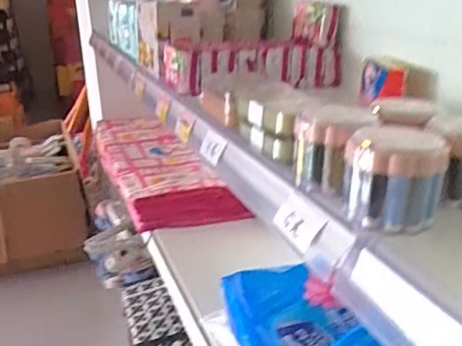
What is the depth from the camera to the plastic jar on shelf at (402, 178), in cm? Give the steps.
Edge pixels: (394, 125), (394, 233)
True span across the line of sight ≈ 8.4 cm
Span in the image = 233 - 125 = 108 px
Focal length ≈ 550 px
Distance = focal length · true span / span in the image = 550 · 8.4 / 108 = 42.8 cm
